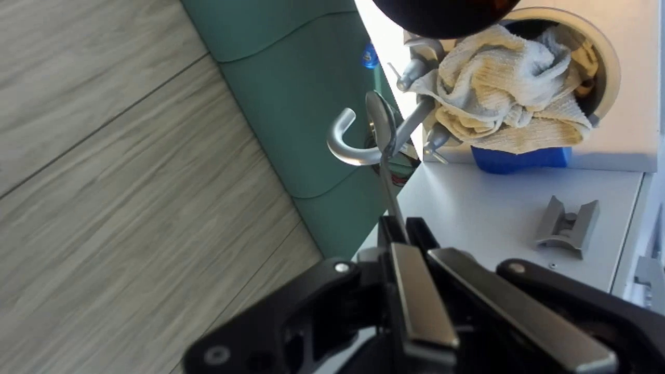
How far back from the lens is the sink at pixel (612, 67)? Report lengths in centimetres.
37.3
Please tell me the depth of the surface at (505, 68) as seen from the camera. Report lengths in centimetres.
38.9
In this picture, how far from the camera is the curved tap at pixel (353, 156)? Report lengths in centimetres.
45.9
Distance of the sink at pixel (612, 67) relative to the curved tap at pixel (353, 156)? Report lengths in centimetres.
27.6
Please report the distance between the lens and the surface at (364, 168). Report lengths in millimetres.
2031
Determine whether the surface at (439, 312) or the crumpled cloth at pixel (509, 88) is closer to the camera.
surface at (439, 312)
